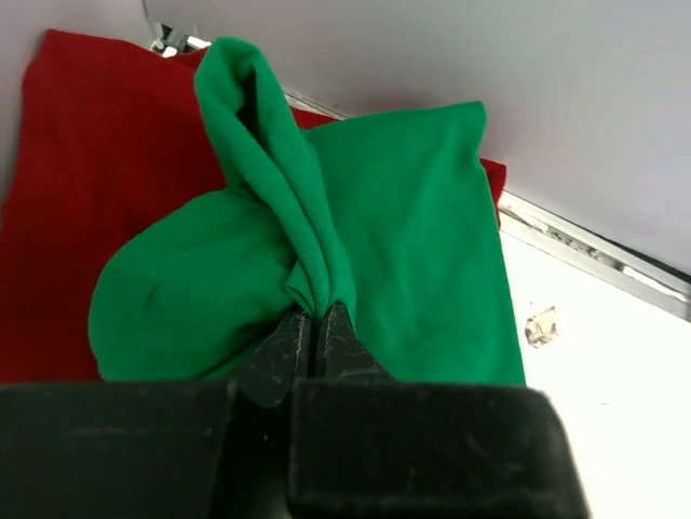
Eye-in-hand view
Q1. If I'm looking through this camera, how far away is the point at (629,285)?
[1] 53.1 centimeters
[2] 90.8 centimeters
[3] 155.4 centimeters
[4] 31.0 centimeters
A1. 4

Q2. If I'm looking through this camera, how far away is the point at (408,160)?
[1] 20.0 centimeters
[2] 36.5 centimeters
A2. 1

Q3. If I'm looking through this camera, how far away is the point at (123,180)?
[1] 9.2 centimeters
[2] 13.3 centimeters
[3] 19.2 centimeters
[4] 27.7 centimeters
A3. 3

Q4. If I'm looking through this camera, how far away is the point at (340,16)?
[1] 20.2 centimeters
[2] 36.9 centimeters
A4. 1

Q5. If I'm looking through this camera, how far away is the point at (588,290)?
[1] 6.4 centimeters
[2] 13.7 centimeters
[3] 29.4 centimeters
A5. 3

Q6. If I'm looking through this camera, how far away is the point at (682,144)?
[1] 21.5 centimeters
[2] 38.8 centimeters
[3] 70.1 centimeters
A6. 1

